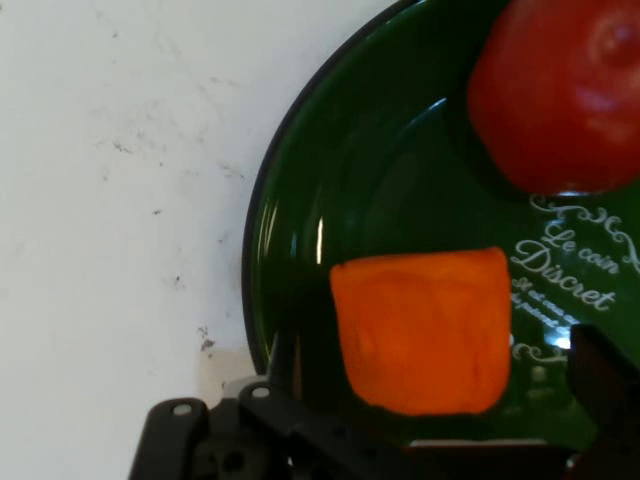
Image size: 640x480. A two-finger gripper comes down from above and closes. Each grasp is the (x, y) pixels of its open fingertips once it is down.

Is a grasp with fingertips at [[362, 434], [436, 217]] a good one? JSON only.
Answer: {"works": true}

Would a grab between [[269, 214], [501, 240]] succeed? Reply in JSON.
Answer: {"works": false, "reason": "slips"}

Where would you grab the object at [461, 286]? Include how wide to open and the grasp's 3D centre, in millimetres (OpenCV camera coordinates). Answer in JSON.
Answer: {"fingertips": [[314, 339], [543, 323]], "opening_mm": 78, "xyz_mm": [36, 32, 209]}

